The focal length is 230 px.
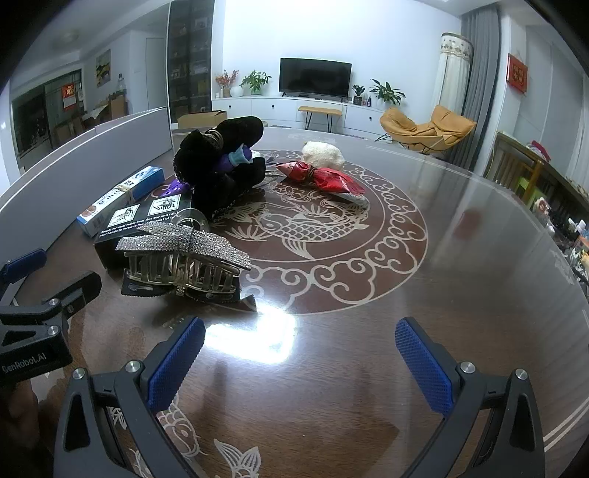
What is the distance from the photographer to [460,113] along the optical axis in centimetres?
159.1

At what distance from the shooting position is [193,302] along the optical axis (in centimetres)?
14.7

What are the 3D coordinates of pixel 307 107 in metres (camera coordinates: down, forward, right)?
(-1.597, 2.127, 0.105)

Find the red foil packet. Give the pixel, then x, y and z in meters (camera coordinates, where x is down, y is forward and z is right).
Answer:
(324, 177), at (-0.089, 0.254, 0.031)

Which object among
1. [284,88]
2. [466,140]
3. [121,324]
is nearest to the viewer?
[121,324]

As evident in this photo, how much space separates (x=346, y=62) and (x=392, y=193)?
266.5 cm

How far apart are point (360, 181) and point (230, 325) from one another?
10.42 inches

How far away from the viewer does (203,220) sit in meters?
0.175

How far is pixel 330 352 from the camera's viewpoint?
129 mm

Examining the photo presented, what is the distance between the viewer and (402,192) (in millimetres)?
295

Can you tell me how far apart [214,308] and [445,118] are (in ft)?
7.803

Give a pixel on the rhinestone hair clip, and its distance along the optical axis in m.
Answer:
(183, 257), 0.120 m

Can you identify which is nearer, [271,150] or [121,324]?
[121,324]

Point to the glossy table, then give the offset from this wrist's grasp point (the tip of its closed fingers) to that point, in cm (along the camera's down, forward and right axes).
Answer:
[460, 294], offset (0.1, 3.5, 14.6)

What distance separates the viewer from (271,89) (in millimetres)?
2278

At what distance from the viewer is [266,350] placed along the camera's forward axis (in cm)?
12.7

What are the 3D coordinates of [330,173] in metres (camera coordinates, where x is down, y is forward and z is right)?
(-0.092, 0.250, 0.038)

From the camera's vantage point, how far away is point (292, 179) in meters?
0.279

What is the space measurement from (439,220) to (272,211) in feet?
0.692

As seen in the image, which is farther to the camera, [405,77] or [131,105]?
[131,105]
